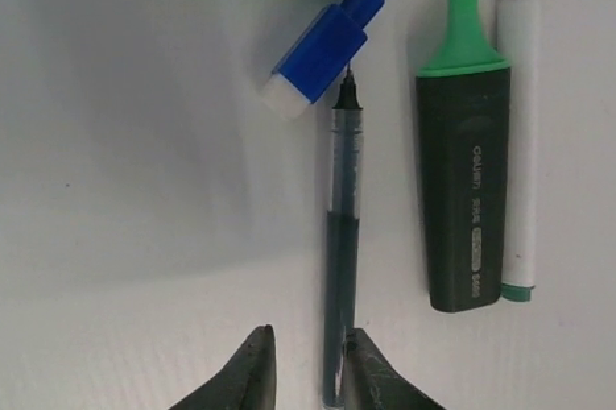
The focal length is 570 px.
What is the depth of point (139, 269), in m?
0.163
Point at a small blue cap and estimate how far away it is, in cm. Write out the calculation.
Location: (318, 57)
Edges: (315, 21), (355, 54)
Size in pixels = √((355 - 315)² + (54 - 21)²) = 52 px
Physical size ≈ 1.3 cm
Distance from the camera = focal length · physical size / size in pixels = 570 · 1.3 / 52 = 14.2 cm
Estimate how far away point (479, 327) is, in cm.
19.8
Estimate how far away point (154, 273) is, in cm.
16.4
